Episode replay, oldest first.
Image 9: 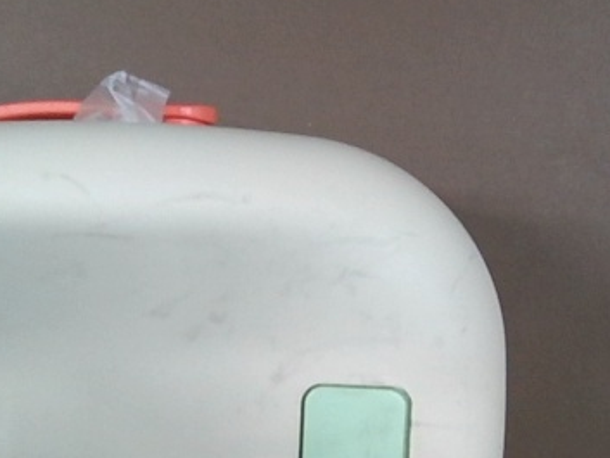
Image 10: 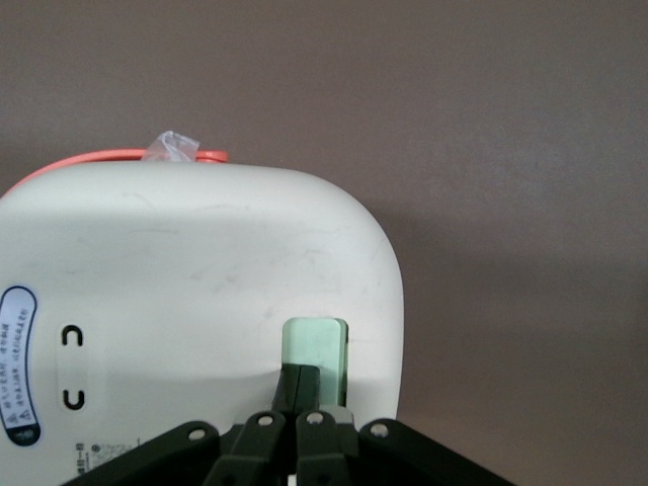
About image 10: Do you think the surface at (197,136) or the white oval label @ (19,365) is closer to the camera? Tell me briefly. The white oval label @ (19,365) is closer to the camera.
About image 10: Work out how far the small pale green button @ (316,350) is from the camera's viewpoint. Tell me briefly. Its depth is about 14.9 centimeters.
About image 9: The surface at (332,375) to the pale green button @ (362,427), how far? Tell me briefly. Best guess: 1.4 centimeters.
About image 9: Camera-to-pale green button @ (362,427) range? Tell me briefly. 15.2 centimeters, roughly.
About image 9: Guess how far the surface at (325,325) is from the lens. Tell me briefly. I'd say 15.2 centimeters.
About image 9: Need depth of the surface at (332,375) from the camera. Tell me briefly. Roughly 15.2 centimeters.
